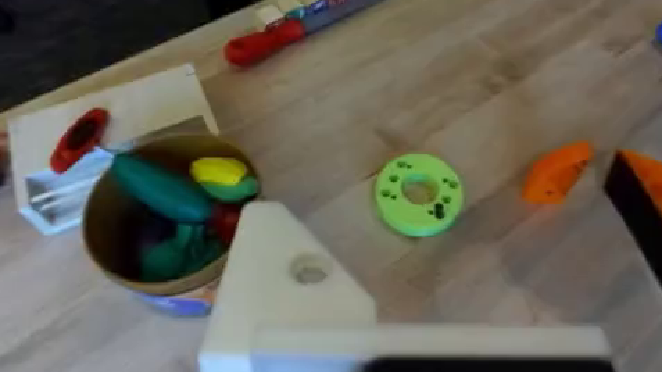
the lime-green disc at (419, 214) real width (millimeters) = 87
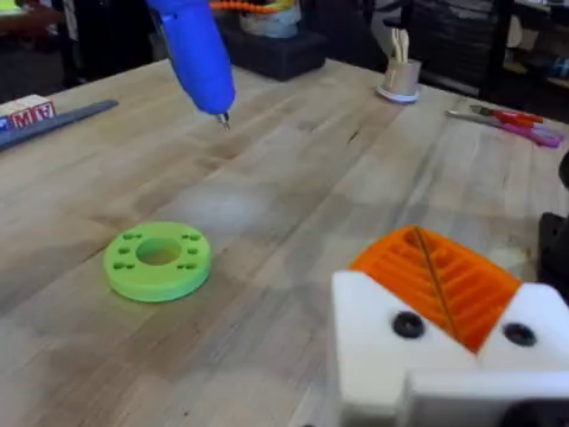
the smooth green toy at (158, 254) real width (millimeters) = 86
